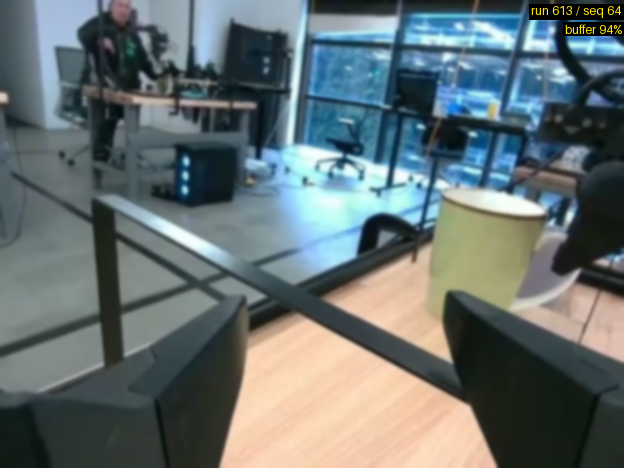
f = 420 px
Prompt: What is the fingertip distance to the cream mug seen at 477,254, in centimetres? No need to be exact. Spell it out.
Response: Twenty-nine centimetres

